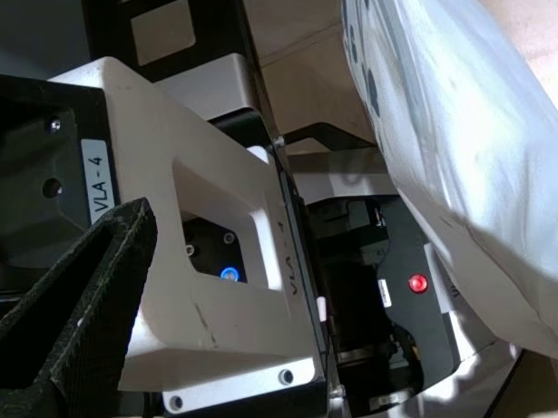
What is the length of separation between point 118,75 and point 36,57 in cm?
93.5

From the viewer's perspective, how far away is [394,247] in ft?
2.836

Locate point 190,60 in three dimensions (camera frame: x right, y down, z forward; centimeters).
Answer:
(-7.8, -13.1, 52.9)

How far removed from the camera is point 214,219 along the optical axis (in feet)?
1.400

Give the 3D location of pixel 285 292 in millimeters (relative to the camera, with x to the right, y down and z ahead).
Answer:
(5, 60, 426)

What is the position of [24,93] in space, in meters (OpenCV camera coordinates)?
(-0.101, -0.046, 0.243)

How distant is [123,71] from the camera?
0.949 feet

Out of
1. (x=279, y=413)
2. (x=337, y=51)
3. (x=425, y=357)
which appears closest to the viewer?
(x=279, y=413)

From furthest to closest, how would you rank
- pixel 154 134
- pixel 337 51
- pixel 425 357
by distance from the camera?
pixel 337 51 → pixel 425 357 → pixel 154 134

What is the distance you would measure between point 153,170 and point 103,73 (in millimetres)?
48

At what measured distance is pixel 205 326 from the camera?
0.941 ft

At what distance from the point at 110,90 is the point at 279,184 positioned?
0.242 meters

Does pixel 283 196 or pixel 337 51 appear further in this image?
pixel 337 51

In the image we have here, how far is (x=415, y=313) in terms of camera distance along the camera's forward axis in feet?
2.732

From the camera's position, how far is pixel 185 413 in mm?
469

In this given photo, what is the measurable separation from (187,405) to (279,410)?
0.260 feet

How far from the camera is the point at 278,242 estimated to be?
1.455 ft

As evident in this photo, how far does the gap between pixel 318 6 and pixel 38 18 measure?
1.814ft

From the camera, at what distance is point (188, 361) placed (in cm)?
30.2

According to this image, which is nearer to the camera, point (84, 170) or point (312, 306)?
point (84, 170)

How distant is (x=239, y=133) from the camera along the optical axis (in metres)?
0.504

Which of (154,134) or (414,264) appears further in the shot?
(414,264)

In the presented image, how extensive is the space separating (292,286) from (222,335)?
145mm
